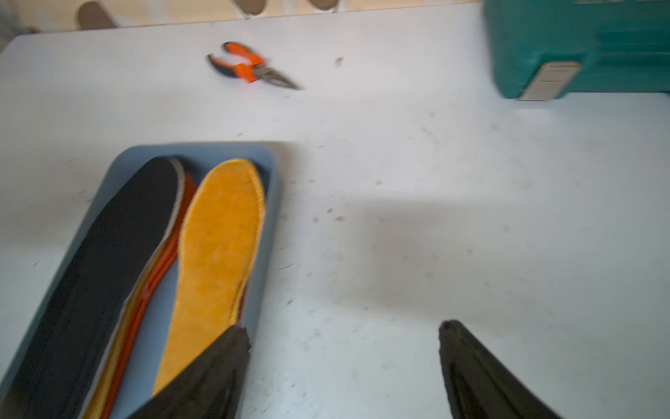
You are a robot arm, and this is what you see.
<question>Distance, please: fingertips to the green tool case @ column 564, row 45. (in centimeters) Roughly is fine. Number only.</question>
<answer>33</answer>
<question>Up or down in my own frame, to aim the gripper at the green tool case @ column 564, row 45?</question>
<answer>up</answer>
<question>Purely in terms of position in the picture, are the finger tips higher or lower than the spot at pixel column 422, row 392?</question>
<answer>higher</answer>
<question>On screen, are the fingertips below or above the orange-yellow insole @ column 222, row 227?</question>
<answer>below</answer>
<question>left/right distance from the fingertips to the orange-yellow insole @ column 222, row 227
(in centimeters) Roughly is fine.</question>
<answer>11 to the left</answer>
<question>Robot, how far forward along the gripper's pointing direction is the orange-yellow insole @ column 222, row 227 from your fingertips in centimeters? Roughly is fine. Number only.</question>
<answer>12</answer>
